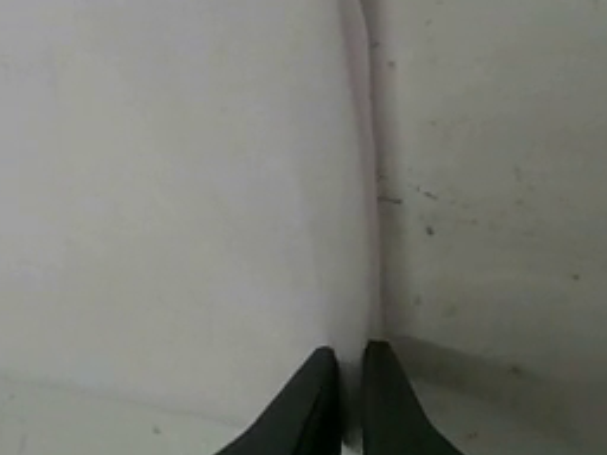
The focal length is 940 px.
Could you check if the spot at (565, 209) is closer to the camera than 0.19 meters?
yes
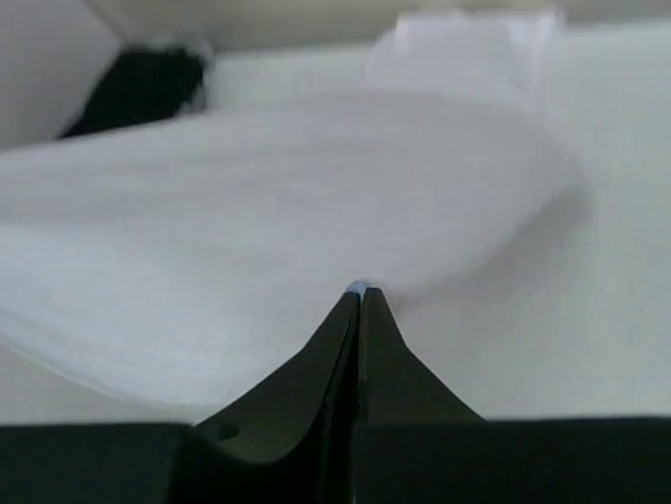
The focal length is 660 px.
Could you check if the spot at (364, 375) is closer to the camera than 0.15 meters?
yes
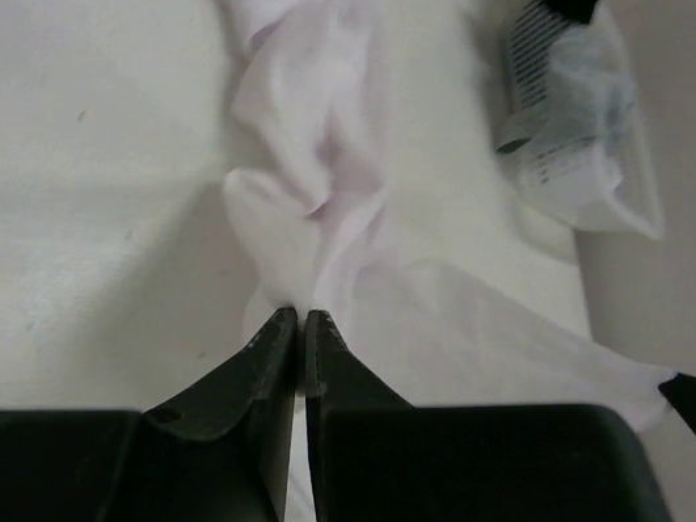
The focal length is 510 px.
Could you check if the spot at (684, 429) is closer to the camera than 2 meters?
yes
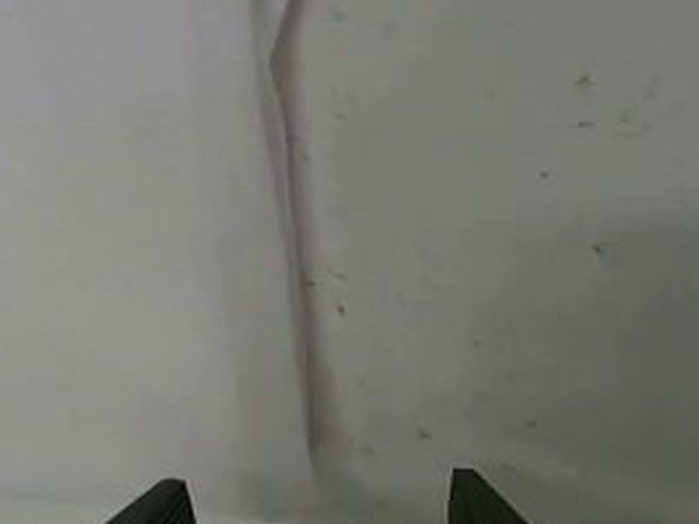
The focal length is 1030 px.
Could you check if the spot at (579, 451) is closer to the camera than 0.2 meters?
yes
